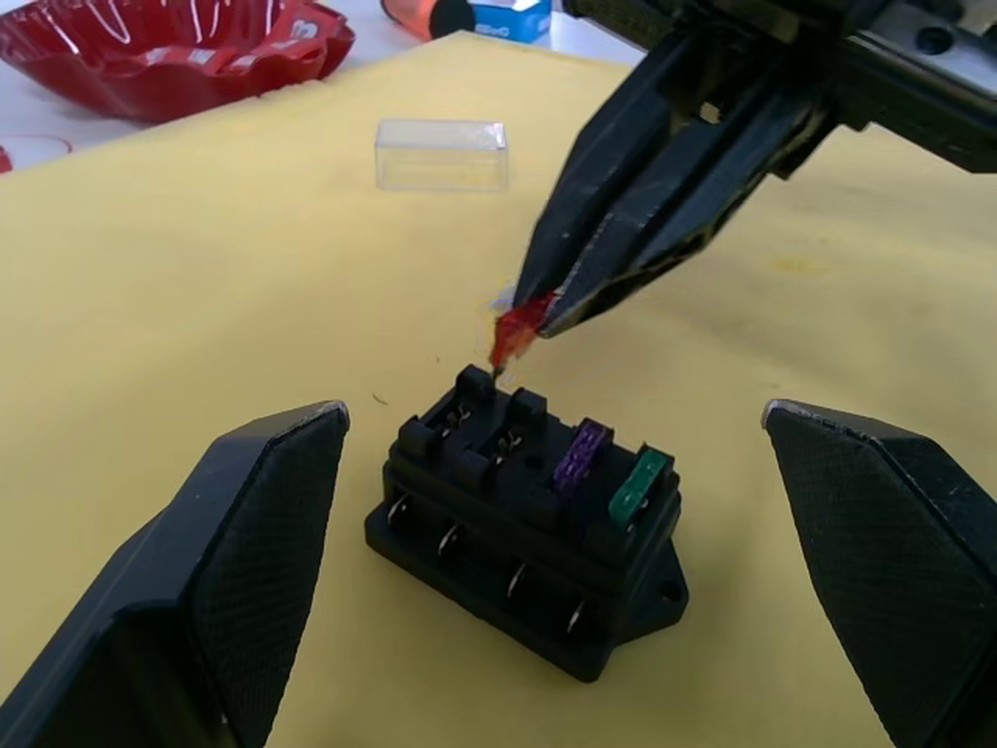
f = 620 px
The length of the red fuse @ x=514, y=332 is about 0.020 metres.
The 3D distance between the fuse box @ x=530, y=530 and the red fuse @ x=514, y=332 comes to 0.043 metres.
